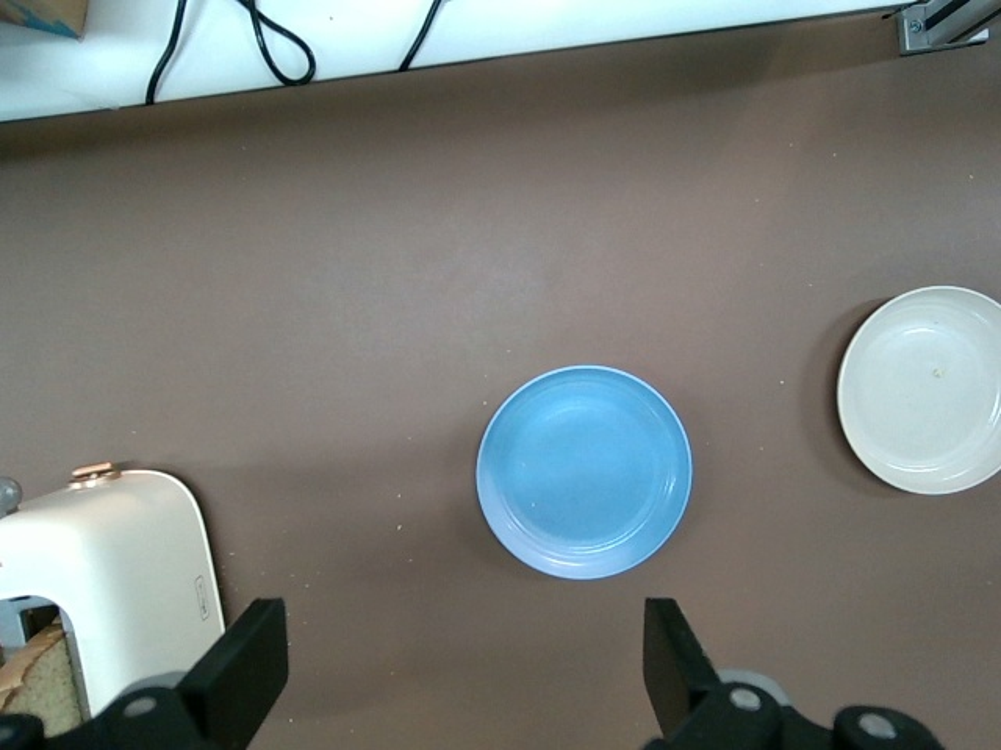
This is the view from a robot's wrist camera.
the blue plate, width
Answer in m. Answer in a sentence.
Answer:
The estimated width of the blue plate is 0.197 metres.
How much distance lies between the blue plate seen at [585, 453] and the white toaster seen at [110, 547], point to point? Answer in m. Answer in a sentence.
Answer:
distance from the blue plate seen at [585, 453] to the white toaster seen at [110, 547] is roughly 0.385 metres
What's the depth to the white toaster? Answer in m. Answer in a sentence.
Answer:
In camera coordinates, the white toaster has a depth of 0.421 metres.
